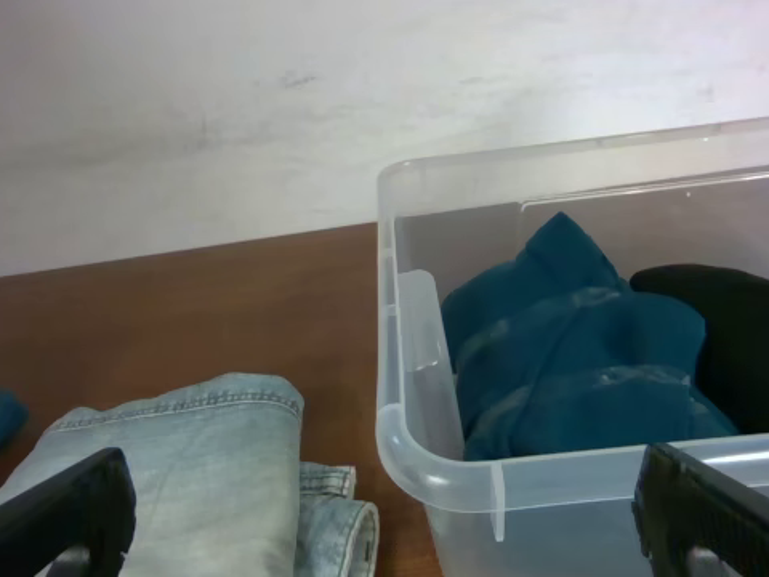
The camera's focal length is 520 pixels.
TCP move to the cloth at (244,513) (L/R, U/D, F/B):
7 cm left, 13 cm down, 10 cm forward
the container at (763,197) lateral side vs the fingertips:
right
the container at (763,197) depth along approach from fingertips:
29 cm
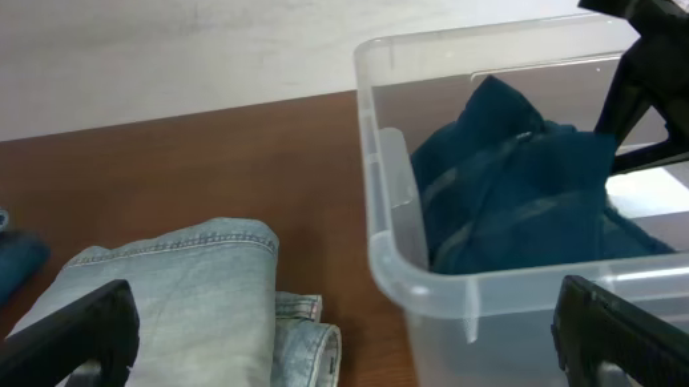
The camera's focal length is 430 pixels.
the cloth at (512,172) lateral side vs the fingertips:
right
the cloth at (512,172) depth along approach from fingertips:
17 cm
